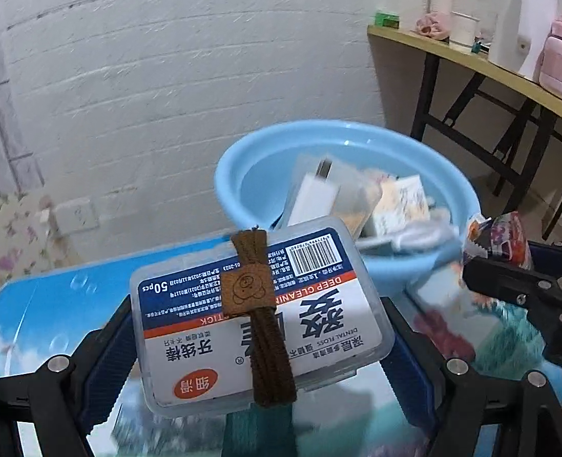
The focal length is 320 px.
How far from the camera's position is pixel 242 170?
0.310 m

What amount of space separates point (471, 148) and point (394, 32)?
347 mm

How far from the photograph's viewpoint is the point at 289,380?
7.8 centimetres

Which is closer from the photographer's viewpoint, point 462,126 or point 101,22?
point 101,22

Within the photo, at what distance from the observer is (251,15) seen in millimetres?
571

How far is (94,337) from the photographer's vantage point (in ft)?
0.252

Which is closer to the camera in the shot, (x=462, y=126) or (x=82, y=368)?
(x=82, y=368)

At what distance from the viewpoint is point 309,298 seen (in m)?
0.092

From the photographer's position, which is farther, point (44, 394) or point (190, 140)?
point (190, 140)

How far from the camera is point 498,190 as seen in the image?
1.382 meters

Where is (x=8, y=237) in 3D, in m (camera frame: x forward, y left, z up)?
(0.628, 0.748, -0.036)

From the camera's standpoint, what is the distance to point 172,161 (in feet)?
2.379

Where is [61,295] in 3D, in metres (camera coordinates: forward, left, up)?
(0.267, 0.229, -0.074)

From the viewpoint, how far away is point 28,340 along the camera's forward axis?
21.8cm

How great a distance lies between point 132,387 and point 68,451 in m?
0.201

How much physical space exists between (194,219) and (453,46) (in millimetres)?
791

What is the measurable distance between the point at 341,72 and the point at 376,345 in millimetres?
813

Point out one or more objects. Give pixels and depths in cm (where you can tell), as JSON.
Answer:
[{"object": "packet", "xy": [499, 240], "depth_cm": 14.5}, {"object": "side table", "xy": [510, 75], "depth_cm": 39.4}, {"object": "clear dental floss box", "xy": [329, 324]}, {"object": "light blue basin", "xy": [254, 173], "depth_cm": 33.2}]
